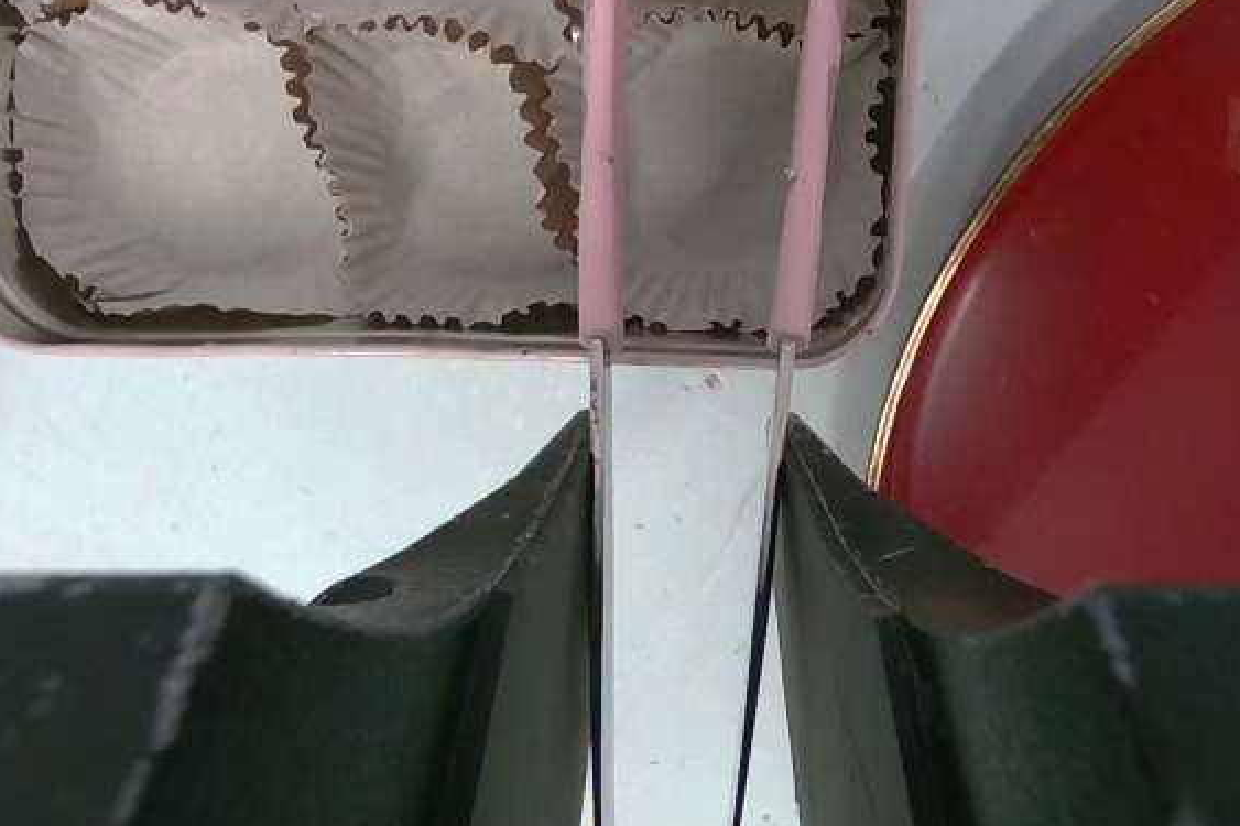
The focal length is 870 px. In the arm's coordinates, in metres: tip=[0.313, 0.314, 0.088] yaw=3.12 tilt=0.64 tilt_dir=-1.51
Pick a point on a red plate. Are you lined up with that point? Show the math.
Red plate: pixel (1128, 406)
Spot straight below the gripper: (707, 332)
Offset right in the image ≈ 0.104 m
Offset up in the image ≈ -0.019 m
Image right, in the arm's axes = (cos(yaw), sin(yaw)) = (cos(3.12), sin(3.12)) = (-1.000, 0.022)
Image up, in the arm's axes = (-sin(yaw), cos(yaw)) = (-0.022, -1.000)
Move = offset right · image right + offset up · image up = 0.104 · (-1.000, 0.022) + (-0.019) · (-0.022, -1.000) = (-0.104, 0.021) m
New position = tip + move = (0.313, 0.314) + (-0.104, 0.021) = (0.209, 0.335) m
Distance to move = √((-0.104)² + 0.021²) = 0.106 m
Lined up (within 0.02 m)? 0.106 ≥ 0.02, so no
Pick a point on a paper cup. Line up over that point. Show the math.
Paper cup: pixel (172, 190)
Spot straight below the gripper: (707, 332)
Offset right in the image ≈ -0.125 m
Offset up in the image ≈ 0.035 m
Image right, in the arm's axes = (cos(yaw), sin(yaw)) = (cos(3.12), sin(3.12)) = (-1.000, 0.022)
Image up, in the arm's axes = (-sin(yaw), cos(yaw)) = (-0.022, -1.000)
Move = offset right · image right + offset up · image up = -0.125 · (-1.000, 0.022) + 0.035 · (-0.022, -1.000) = (0.124, -0.038) m
New position = tip + move = (0.313, 0.314) + (0.124, -0.038) = (0.437, 0.276) m
Distance to move = √(0.124² + (-0.038)²) = 0.130 m
Lined up before moving (within 0.02 m)? 0.130 ≥ 0.02, so no
